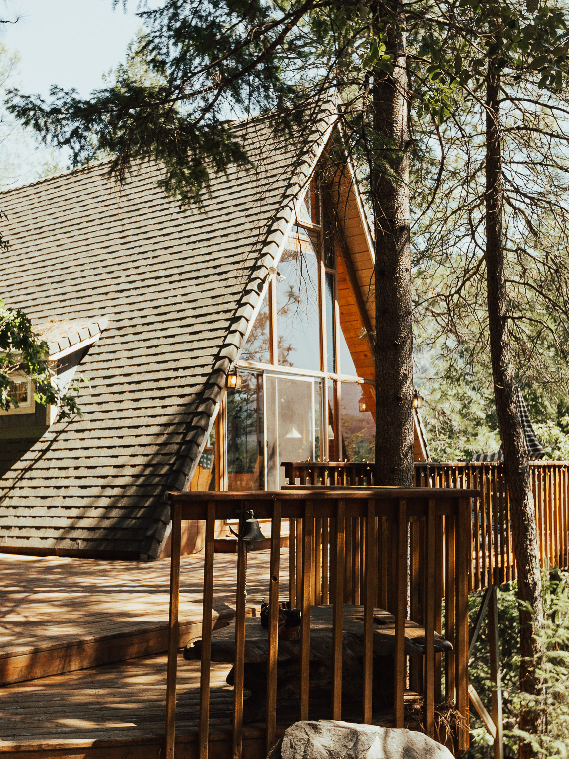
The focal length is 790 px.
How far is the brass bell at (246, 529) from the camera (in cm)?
354.1
